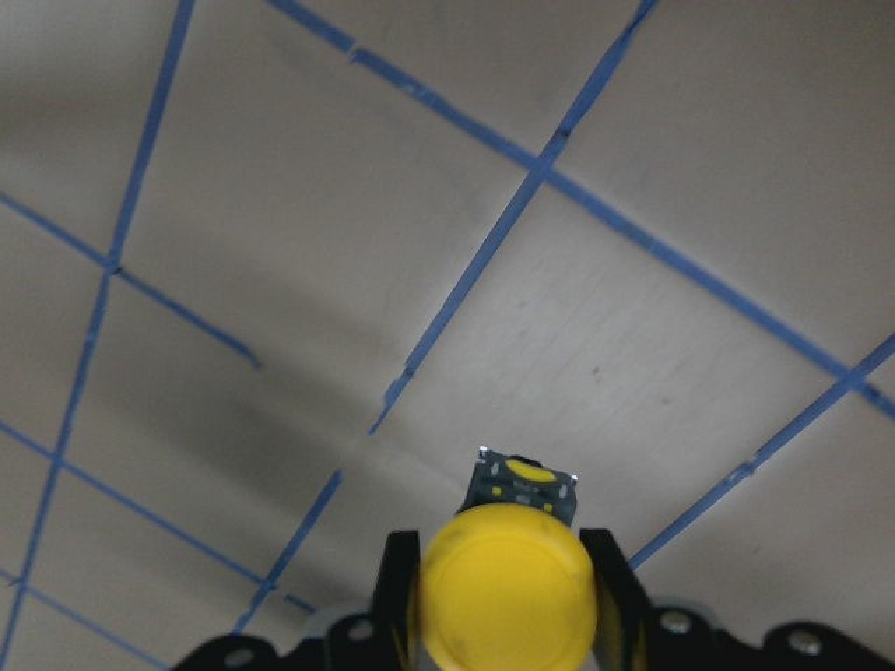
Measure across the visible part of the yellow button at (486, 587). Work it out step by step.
Physical span ≈ 3.8 cm
Opposite edges: (420, 587), (593, 587)
Span in the image = 593 - 420 = 173 px
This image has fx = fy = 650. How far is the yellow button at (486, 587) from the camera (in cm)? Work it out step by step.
Distance = focal length · physical span / span in the image = 650 · 3.8 / 173 = 14.3 cm
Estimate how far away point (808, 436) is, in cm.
44.0
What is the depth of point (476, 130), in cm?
39.3
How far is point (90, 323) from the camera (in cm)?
53.5
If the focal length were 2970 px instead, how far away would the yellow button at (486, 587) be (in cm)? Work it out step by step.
Distance = focal length · physical span / span in the image = 2970 · 3.8 / 173 = 65.2 cm
